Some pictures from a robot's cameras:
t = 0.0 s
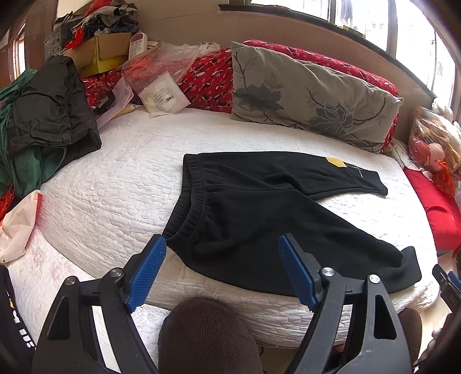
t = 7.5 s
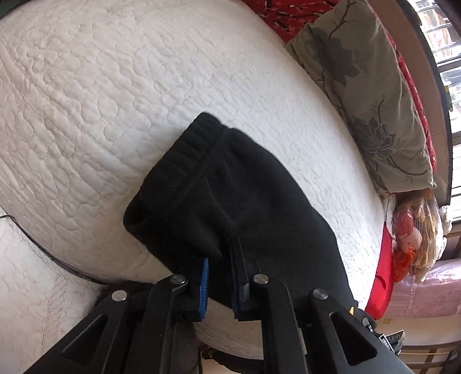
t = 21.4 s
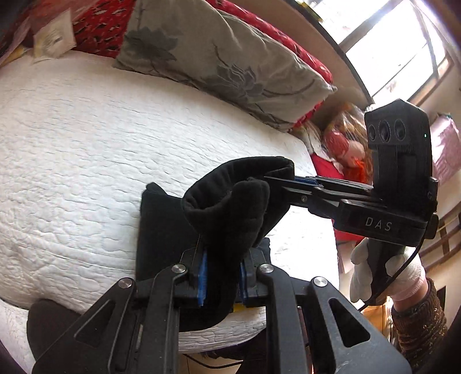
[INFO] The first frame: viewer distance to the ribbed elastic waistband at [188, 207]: 11 in
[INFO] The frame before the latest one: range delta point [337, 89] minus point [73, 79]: 12 in
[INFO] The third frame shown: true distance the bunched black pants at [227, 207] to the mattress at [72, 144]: 10 in
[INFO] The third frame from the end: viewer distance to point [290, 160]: 15 in
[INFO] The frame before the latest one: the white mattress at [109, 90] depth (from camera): 5 in
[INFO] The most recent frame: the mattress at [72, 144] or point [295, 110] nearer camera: the mattress at [72, 144]
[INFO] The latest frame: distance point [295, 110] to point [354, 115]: 26 in
